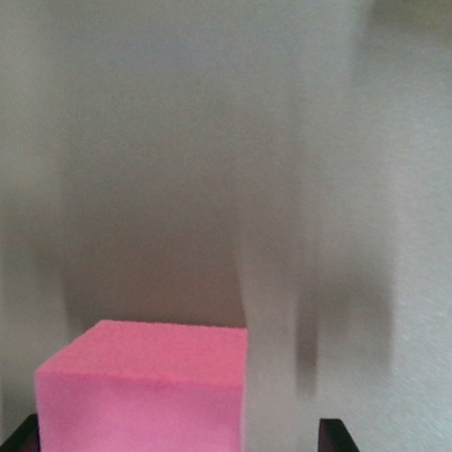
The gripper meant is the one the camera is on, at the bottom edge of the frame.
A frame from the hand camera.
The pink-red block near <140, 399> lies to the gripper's left.
